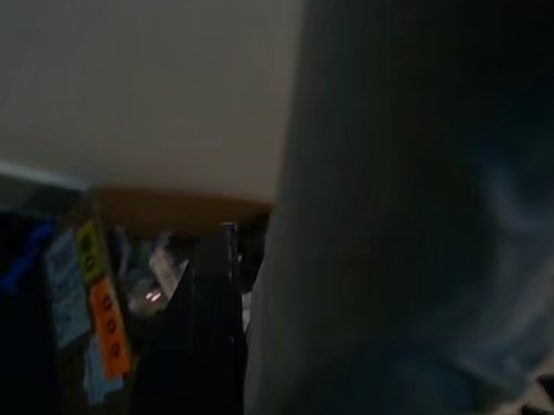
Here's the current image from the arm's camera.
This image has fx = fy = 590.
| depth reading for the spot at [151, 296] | 729 mm |
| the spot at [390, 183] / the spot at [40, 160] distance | 704 mm |
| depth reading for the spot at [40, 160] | 692 mm |
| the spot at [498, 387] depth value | 63 mm |
